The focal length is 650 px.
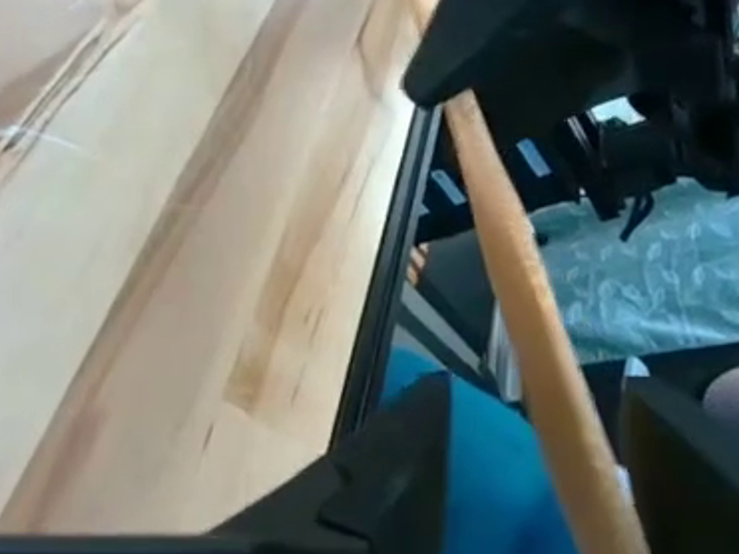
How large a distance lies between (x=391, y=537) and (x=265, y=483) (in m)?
0.161

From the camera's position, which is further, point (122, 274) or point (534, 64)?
point (122, 274)

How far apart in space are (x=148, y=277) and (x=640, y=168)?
0.475 meters

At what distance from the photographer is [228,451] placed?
210 millimetres

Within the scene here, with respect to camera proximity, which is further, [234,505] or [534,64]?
[234,505]

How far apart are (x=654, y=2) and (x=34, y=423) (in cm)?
19.4

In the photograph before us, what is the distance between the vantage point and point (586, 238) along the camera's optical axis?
2.142 metres

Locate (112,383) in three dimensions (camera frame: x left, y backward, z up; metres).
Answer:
(0.068, -0.187, -0.029)

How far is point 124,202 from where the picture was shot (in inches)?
8.03

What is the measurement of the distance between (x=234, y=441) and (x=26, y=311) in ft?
0.234

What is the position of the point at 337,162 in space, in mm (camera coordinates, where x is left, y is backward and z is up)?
(13, -293, 51)

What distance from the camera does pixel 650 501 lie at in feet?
0.275

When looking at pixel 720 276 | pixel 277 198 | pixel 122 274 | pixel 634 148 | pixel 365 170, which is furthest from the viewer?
pixel 720 276

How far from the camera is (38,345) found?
0.175 m

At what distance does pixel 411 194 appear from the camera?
335 mm

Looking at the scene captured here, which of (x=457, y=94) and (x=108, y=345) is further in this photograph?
(x=108, y=345)

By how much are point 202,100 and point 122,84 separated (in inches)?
1.19

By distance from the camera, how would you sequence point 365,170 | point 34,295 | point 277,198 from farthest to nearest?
point 365,170
point 277,198
point 34,295

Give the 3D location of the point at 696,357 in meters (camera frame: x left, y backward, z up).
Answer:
(-0.926, -1.706, -0.229)

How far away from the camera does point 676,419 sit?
78mm

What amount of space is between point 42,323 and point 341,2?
225mm

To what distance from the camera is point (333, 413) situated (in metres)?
0.251

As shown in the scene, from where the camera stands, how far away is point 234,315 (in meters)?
0.225
